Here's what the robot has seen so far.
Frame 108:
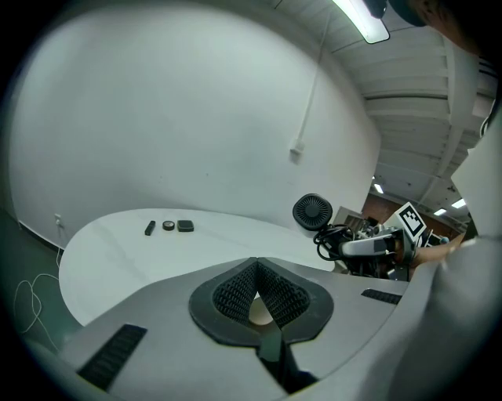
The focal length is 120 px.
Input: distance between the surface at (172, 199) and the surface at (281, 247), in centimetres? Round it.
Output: 66 centimetres
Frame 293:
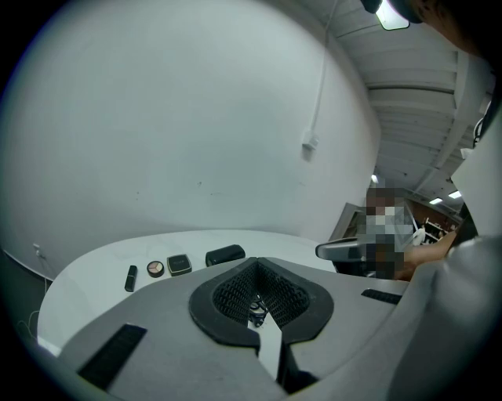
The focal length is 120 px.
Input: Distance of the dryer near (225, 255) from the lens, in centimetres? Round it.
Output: 33 centimetres
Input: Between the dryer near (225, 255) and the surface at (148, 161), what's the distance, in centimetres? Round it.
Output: 42 centimetres
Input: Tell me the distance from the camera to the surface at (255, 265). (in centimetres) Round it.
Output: 9 centimetres
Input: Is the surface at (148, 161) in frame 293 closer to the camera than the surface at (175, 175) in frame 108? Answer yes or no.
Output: yes
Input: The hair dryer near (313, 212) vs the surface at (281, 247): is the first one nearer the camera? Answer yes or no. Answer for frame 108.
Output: yes
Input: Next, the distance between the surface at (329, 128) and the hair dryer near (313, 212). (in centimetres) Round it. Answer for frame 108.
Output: 112 centimetres
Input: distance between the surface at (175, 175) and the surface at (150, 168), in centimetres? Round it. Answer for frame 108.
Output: 14 centimetres
